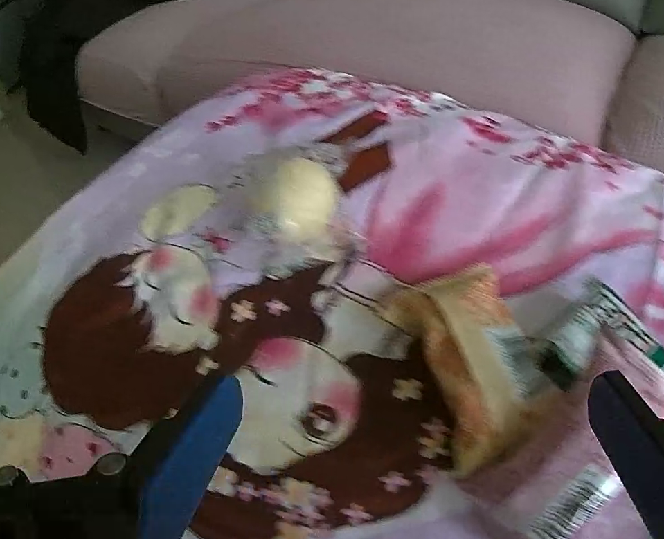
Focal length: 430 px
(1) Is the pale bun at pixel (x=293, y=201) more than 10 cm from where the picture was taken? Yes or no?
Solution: Yes
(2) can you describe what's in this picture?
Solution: a gripper reaches over a cloth printed with cartoon girls, with a few packets and a pale round item in clear wrapping on it and a sofa behind.
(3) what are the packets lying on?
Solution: a cartoon-print cloth
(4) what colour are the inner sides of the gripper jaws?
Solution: blue and black
